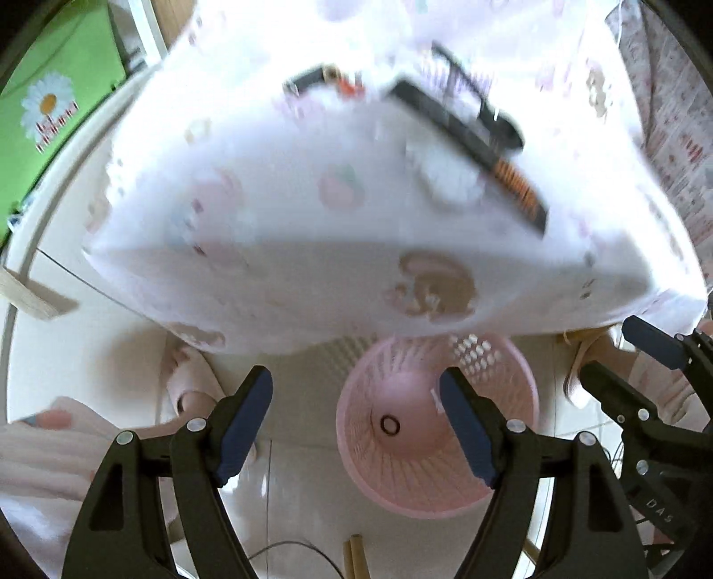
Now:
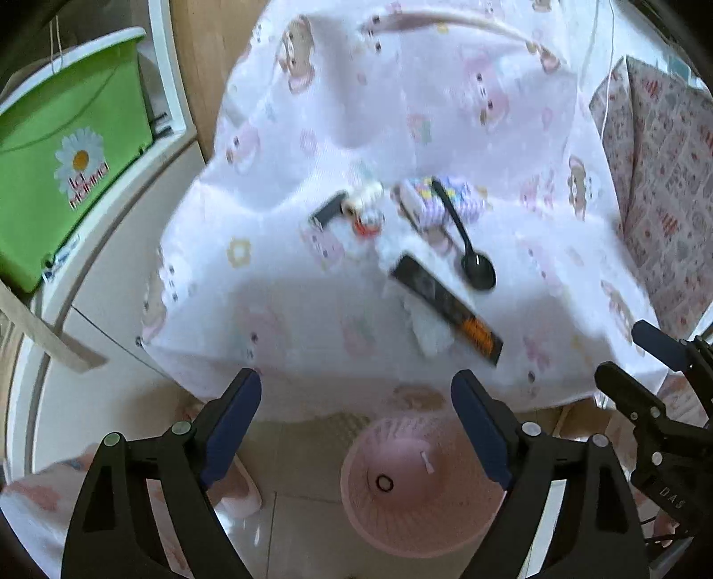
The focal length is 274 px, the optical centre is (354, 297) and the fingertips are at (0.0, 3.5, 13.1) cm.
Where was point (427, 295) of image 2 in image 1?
[438, 119]
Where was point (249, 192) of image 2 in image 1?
[214, 72]
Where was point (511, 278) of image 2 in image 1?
[540, 149]
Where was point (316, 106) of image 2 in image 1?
out of view
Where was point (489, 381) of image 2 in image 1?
[532, 256]
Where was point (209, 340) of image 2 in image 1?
[146, 224]
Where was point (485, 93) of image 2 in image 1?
out of view
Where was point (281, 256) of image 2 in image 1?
[247, 125]
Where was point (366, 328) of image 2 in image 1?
[352, 175]
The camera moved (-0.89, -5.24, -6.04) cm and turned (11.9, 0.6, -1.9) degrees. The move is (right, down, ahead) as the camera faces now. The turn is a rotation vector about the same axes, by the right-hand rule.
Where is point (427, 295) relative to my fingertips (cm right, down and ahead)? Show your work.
Match in image 1: (438, 119)
Lens distortion: too large to triangulate
Estimated depth ≈ 17.0 cm
Right of the camera = (x − centre x) × depth / focal length = (427 − 354) × 17.0 / 274 = 4.5 cm
Down from the camera = (y − centre y) × depth / focal length = (295 − 297) × 17.0 / 274 = -0.1 cm
Offset = (right, down, depth) − fingertips = (4.5, -0.1, 17.0) − (0.0, 3.5, 13.1) = (4.5, -3.6, 3.9) cm
Between the fingers? no
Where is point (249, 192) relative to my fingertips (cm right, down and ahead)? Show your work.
Match in image 1: (214, 72)
Lens distortion: too large to triangulate
Estimated depth ≈ 23.9 cm
Right of the camera ≈ -10.2 cm
Down from the camera ≈ -10.2 cm
Offset = (right, down, depth) − fingertips = (-10.2, -10.2, 23.9) − (0.0, 3.5, 13.1) = (-10.2, -13.7, 10.8) cm
Between the fingers? no
